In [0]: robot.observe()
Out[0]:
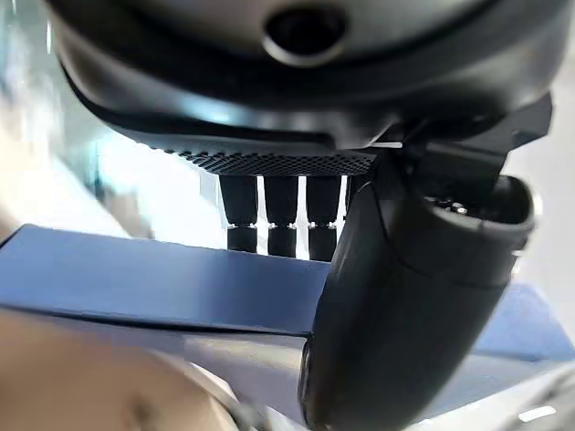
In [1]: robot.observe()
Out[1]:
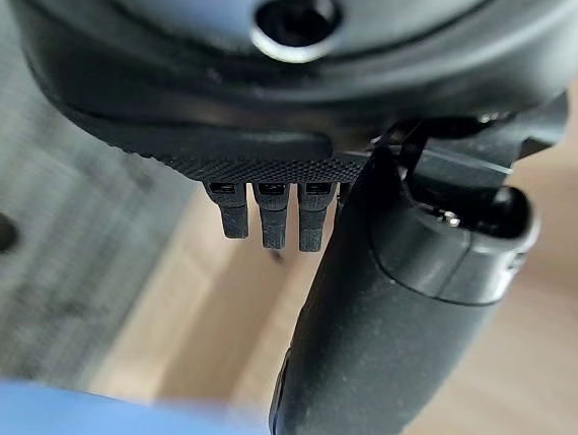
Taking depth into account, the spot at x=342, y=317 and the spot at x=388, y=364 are 0.014 meters apart.
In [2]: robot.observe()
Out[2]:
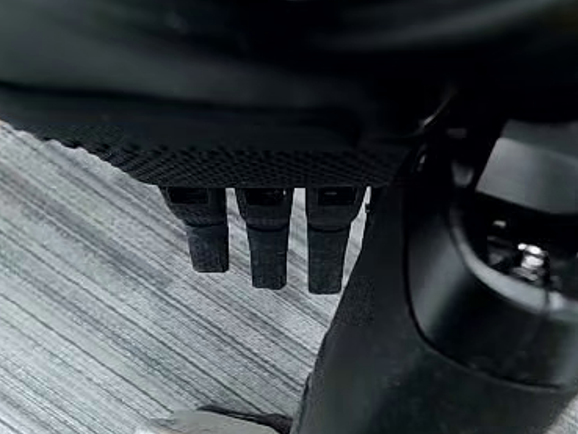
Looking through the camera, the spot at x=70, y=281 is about 0.545 meters away.
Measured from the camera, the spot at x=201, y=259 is 0.181 meters away.
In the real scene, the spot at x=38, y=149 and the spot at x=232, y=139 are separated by 0.594 meters, point to point.
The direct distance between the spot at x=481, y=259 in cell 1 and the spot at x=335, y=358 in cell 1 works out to 0.036 meters.
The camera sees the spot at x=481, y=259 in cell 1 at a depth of 0.049 meters.
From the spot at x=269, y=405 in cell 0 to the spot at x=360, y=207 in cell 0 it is 0.093 meters.
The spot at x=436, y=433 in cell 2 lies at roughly 0.062 meters from the camera.
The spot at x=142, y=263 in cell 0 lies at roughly 0.115 meters from the camera.
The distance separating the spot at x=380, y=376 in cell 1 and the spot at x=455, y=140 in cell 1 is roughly 0.049 meters.
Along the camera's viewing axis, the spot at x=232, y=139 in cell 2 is 0.067 meters out.
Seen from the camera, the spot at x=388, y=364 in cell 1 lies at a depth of 0.062 meters.
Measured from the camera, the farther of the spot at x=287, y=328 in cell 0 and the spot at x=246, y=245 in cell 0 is the spot at x=246, y=245 in cell 0.
